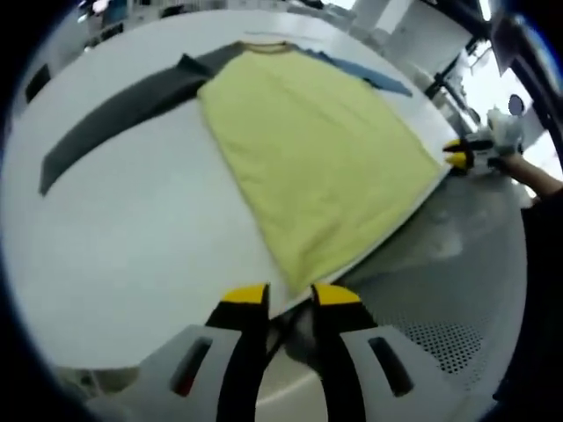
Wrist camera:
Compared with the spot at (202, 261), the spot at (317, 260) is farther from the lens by 2.6 cm.
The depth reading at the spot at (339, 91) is 28.1 cm.
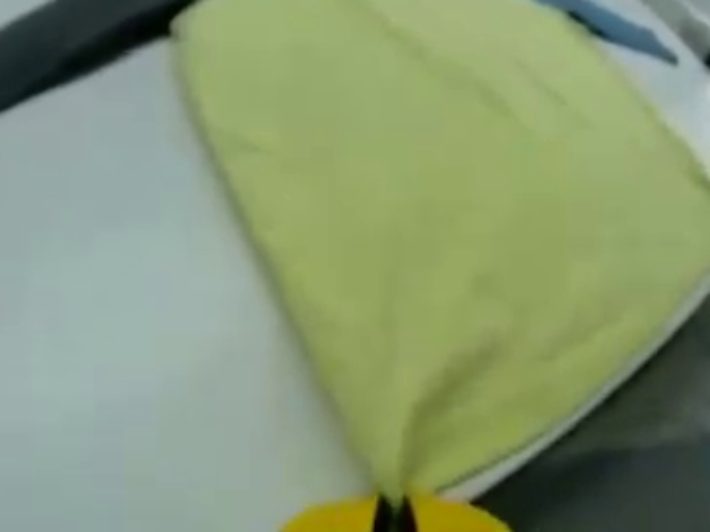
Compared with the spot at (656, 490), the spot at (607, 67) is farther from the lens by 16.6 cm.
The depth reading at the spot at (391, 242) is 15.4 cm.
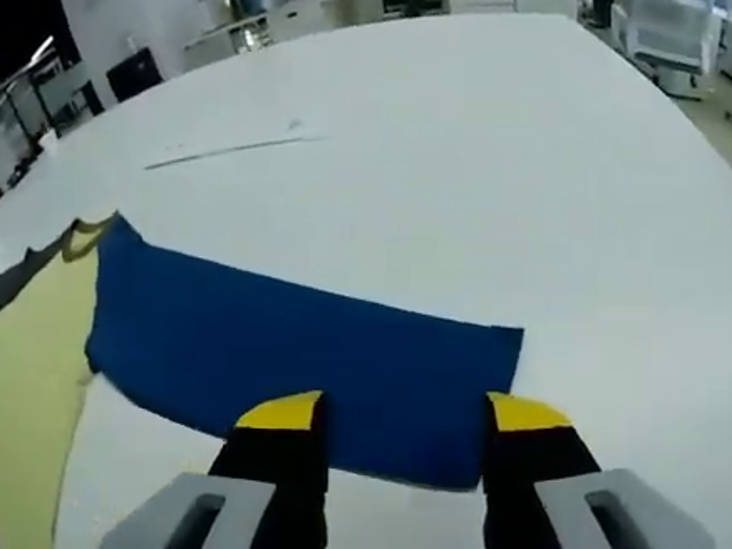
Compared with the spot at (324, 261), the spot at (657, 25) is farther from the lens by 73.6 cm.
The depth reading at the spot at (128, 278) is 27.8 cm.
